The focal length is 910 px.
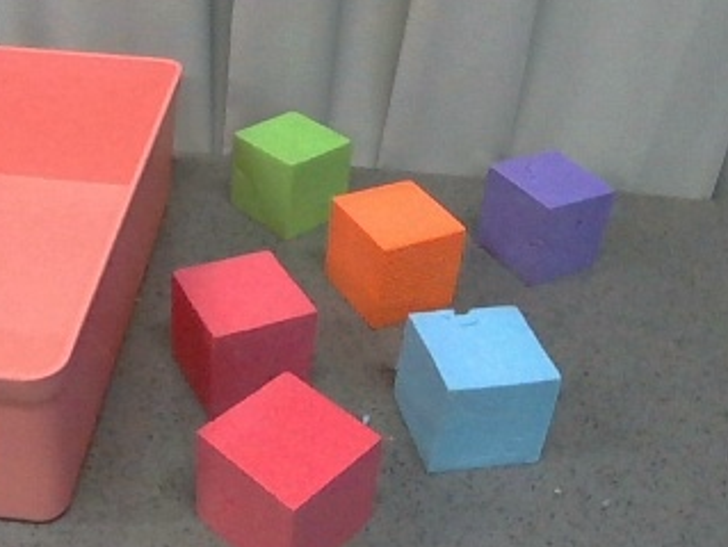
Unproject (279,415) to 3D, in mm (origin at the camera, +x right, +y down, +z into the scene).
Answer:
(-39, 64, 413)

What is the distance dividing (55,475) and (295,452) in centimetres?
10.8

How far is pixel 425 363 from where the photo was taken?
18.36 inches

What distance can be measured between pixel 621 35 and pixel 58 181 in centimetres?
42.8

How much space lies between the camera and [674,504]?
479mm

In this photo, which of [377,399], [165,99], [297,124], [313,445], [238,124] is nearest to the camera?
[313,445]

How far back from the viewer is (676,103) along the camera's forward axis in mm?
704

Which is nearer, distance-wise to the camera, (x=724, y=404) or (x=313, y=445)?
(x=313, y=445)

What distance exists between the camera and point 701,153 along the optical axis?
29.09 inches

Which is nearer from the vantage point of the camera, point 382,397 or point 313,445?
point 313,445

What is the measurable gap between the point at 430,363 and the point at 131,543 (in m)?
0.17

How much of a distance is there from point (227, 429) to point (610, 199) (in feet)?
1.10

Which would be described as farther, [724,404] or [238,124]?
[238,124]

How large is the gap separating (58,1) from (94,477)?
39.6 cm

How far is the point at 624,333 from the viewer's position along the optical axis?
59.6 centimetres

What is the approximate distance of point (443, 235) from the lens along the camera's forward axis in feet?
1.82

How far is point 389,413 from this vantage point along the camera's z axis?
0.51 meters

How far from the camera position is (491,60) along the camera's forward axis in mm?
683

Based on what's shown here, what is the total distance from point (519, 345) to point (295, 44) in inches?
12.62

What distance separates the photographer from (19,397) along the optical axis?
35.7 centimetres

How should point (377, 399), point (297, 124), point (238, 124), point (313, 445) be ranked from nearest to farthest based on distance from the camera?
point (313, 445) → point (377, 399) → point (297, 124) → point (238, 124)

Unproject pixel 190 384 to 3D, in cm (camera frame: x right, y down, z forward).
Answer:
(-9.7, 6.2, 50.1)

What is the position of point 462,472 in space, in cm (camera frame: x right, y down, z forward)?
(4.9, 10.2, 47.8)
